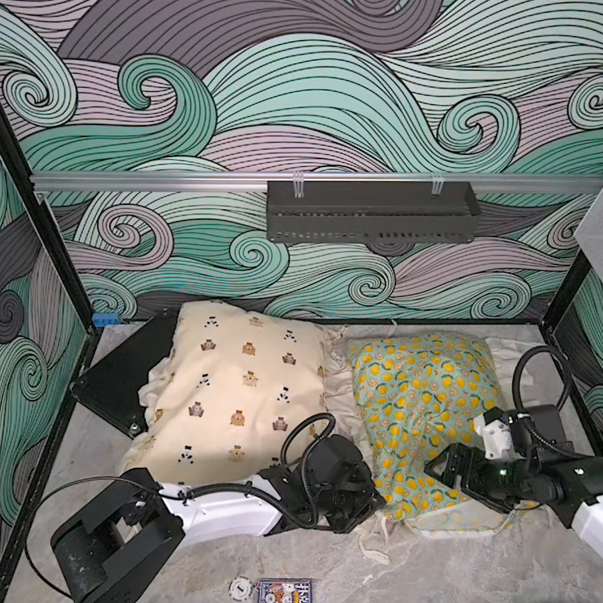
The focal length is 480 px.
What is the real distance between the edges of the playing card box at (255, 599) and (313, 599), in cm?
9.5
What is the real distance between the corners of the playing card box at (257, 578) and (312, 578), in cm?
9.2
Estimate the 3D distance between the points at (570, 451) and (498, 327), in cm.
67.9
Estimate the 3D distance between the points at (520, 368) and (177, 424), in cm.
58.4
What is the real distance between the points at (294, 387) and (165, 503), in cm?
52.3
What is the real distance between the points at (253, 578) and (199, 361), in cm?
40.9
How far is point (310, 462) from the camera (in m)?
0.683
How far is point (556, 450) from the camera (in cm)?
61.5
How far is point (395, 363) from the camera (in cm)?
101.3
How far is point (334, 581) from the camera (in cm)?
83.5
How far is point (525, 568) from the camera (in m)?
0.850
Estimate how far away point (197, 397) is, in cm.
90.8
